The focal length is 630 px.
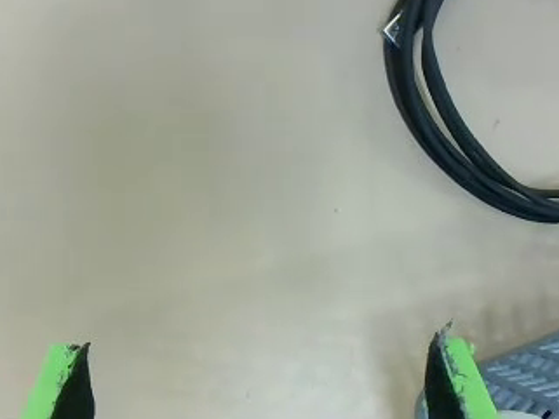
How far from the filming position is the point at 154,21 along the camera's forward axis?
0.957ft

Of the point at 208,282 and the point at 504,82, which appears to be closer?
the point at 208,282

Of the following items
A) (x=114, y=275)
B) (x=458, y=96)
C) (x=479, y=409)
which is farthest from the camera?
(x=458, y=96)

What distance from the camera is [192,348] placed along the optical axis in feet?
0.971

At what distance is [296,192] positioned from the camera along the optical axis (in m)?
0.302

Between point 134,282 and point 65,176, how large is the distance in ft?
0.198

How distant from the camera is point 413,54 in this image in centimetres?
30.7

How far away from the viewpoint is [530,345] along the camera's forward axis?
0.318m

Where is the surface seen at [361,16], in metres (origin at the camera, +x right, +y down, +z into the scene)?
(0.042, -0.097, 0.306)

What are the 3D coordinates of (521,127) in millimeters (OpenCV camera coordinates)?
(130, -43, 320)

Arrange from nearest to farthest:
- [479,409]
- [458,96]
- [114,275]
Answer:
[479,409]
[114,275]
[458,96]

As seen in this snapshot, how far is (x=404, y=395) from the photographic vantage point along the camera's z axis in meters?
0.311

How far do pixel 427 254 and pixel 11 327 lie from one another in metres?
0.209

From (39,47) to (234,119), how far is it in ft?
0.335

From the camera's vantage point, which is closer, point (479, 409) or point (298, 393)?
point (479, 409)

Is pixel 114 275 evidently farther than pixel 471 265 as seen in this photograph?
No

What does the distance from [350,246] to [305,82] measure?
83mm

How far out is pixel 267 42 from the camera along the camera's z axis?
11.80 inches

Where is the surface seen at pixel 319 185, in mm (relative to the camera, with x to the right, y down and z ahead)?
(19, -12, 304)

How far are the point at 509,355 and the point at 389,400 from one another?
0.223 ft

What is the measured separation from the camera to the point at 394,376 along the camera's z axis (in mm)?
310

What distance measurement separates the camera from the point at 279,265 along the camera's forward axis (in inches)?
11.87

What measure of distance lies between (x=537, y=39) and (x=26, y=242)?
0.288 m
